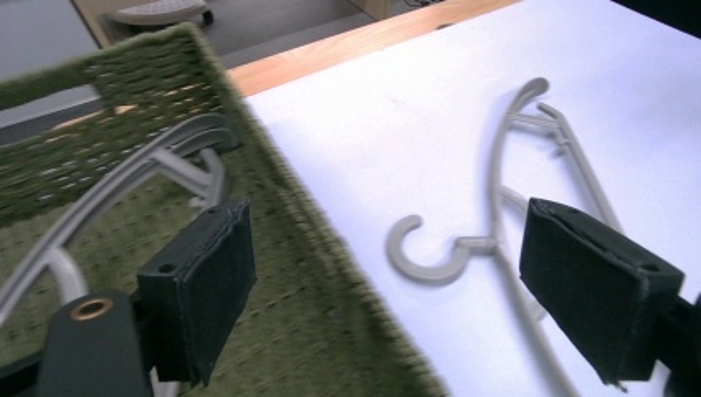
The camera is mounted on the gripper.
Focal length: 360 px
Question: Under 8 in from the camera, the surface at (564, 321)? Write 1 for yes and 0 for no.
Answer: 1

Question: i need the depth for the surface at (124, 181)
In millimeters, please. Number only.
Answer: 269

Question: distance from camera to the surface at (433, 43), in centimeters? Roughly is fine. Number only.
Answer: 48

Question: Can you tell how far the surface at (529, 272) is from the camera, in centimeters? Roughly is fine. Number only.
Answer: 9

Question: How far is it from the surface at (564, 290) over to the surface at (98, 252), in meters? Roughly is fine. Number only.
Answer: 0.32

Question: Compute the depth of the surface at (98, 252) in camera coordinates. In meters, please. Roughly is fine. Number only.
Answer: 0.28

